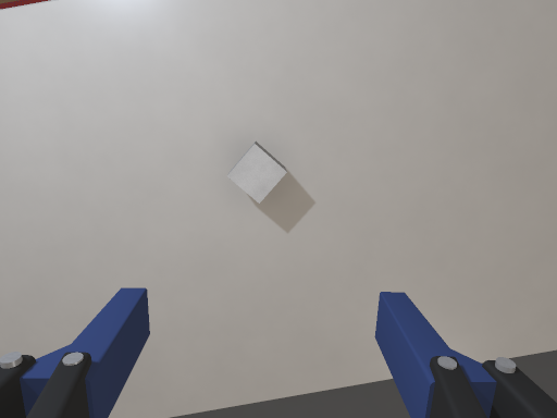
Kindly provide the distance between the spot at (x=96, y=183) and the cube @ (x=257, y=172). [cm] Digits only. 19.3
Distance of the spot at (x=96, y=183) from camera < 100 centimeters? Yes
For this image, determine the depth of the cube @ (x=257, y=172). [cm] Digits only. 41.9
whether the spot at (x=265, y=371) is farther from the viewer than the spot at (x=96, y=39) Yes
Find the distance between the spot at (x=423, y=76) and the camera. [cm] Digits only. 44.6
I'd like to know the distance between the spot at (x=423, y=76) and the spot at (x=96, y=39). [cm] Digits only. 35.9
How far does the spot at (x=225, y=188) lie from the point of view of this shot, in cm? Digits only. 46.7
